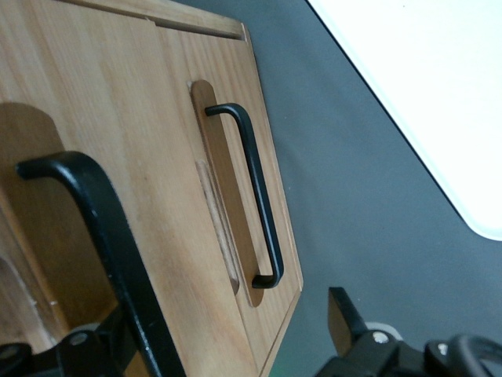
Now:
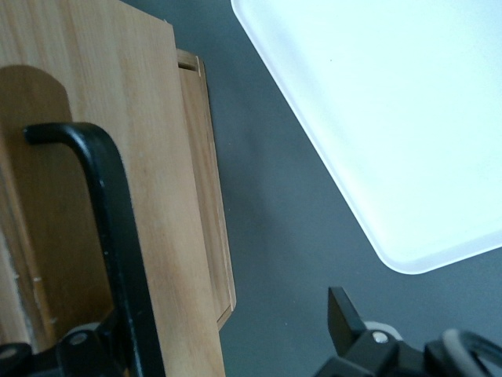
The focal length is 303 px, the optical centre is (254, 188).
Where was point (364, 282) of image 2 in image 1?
[448, 251]
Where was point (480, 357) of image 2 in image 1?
on the gripper
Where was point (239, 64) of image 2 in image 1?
[291, 26]
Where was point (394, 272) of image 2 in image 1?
[484, 238]
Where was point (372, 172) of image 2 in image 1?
[457, 131]
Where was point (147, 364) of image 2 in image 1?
on the gripper
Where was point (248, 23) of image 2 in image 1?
out of view
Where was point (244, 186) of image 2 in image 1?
[305, 161]
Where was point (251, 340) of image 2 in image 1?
[321, 317]
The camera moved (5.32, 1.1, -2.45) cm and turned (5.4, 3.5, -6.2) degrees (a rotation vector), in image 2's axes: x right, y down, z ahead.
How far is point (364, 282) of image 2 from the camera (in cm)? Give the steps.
Same point in image 1: (448, 251)
Lens distortion: small
Corrected for the turn = (448, 251) rotated by (-5.4, -3.5, 6.2) degrees = (418, 298)
Shift in x = 418 - 364 = 54 px
Pixels from centre = 418 - 254 = 164 px
Depth = (focal length * move right - pixels from centre * move ahead) / shift = (303 * 5.32 - 164 * (-2.45)) / 54 = (1611.96 - (-401.8)) / 54 = 2013.76 / 54 = 37.3 cm
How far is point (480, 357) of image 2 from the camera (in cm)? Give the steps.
Same point in image 1: it moves with the camera, so can't triangulate
Depth ≈ 9.4 cm
